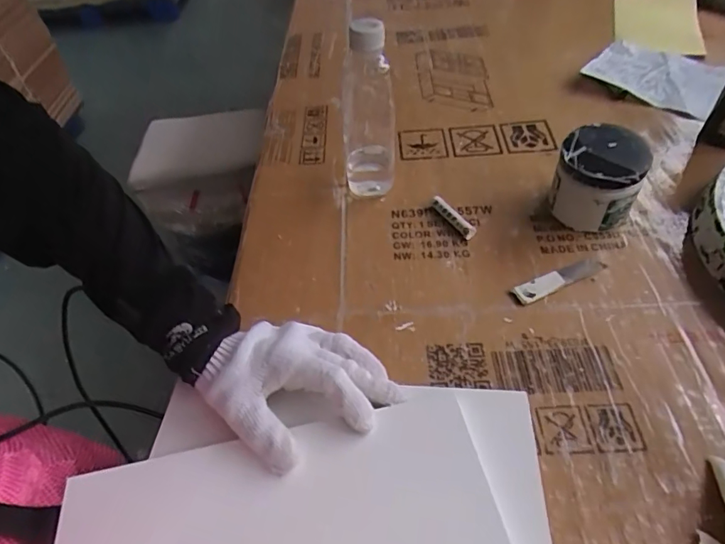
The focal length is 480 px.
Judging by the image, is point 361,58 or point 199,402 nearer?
point 199,402

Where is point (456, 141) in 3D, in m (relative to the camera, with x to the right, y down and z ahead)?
(0.114, -0.159, 0.582)

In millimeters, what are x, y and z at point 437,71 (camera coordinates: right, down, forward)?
(104, -278, 661)

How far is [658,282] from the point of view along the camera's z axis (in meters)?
0.440

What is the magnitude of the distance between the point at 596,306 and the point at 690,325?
7.7 centimetres

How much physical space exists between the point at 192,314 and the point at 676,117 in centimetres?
60.2

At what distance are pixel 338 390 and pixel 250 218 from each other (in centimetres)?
26.1

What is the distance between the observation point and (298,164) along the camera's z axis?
0.577 meters

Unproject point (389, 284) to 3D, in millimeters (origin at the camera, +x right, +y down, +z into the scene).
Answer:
(27, 12, 472)

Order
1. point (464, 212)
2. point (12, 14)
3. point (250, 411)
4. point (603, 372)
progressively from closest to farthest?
point (250, 411) < point (603, 372) < point (464, 212) < point (12, 14)

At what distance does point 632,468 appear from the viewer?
0.349 m

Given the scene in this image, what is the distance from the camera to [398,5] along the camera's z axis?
73.8cm

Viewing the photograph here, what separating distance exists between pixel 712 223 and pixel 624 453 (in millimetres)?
240

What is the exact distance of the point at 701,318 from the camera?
42.1 centimetres

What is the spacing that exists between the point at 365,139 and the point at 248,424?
1.045 ft

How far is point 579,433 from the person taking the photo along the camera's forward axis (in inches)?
14.50

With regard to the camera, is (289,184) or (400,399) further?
(289,184)

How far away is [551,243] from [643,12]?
19.70 inches

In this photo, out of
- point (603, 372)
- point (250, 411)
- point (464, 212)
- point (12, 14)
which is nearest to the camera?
point (250, 411)

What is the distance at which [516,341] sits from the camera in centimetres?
42.3

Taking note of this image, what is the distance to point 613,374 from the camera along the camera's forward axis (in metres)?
0.393

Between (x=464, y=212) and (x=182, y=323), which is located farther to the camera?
(x=464, y=212)

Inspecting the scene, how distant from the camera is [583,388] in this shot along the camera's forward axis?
1.275 feet
